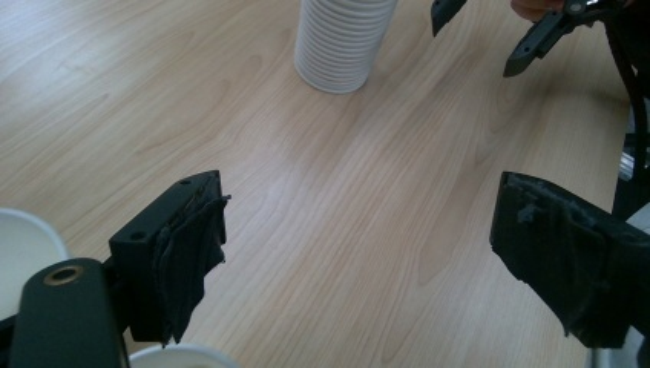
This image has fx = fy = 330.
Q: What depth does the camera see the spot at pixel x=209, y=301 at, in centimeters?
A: roughly 21.0cm
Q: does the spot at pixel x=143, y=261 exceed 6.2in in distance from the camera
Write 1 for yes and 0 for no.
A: 0
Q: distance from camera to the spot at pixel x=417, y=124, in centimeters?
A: roughly 30.6cm
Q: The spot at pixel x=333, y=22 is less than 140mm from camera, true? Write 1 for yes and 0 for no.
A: 0
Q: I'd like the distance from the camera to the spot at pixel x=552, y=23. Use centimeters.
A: roughly 20.5cm
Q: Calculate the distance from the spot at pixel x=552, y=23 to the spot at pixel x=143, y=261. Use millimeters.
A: roughly 253mm
